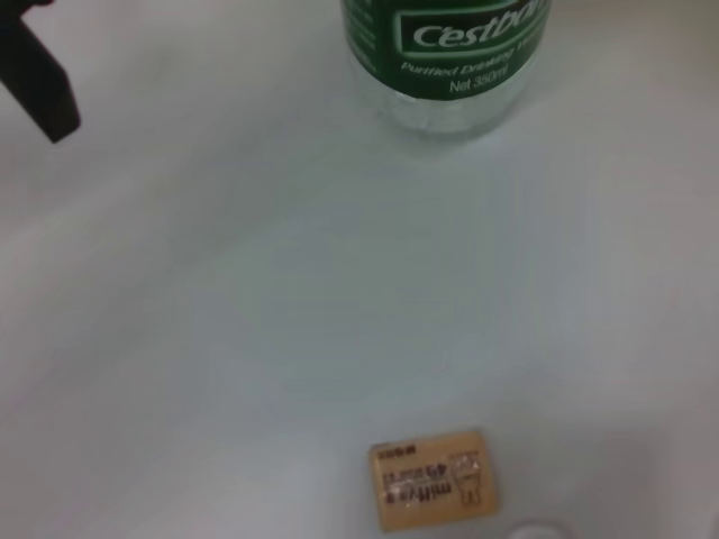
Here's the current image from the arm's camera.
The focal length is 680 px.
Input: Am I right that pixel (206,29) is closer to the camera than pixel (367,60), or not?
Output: no
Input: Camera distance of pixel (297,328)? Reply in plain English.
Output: Somewhere near 20.4 cm.
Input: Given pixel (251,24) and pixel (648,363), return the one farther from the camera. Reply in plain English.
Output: Pixel (251,24) is farther.
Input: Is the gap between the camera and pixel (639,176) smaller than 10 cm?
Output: no
